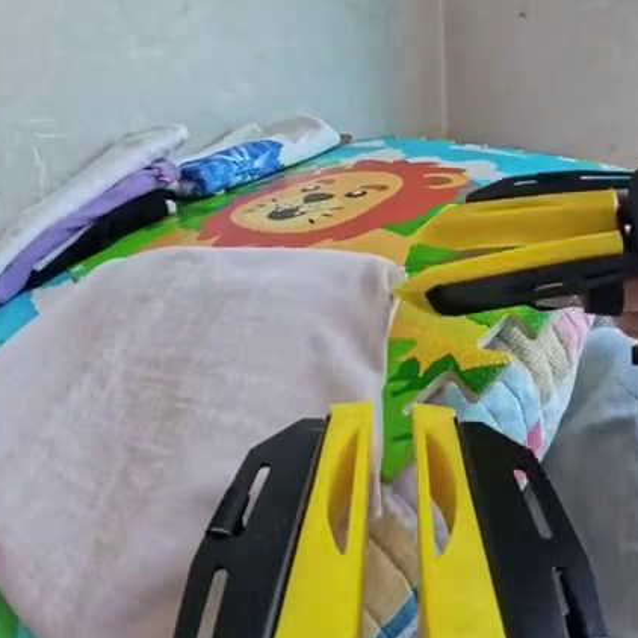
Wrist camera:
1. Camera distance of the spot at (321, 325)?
0.271 m
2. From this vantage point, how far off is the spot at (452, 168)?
0.700 m
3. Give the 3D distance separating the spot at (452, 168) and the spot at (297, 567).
0.739 m
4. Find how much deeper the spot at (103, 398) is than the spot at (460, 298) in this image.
0.107 m
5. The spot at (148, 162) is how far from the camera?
0.800 m
